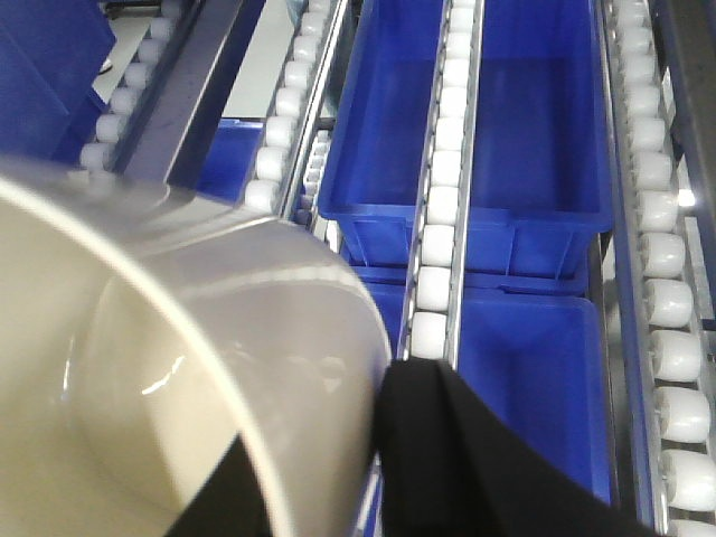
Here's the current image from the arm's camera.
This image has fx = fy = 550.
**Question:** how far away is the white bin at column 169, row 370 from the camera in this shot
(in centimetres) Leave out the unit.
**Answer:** 15.4

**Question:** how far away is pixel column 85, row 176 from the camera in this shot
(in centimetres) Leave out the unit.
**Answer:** 8.9

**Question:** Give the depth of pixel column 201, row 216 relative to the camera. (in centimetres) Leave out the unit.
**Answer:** 9.7

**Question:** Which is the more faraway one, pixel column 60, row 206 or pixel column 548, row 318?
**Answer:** pixel column 548, row 318

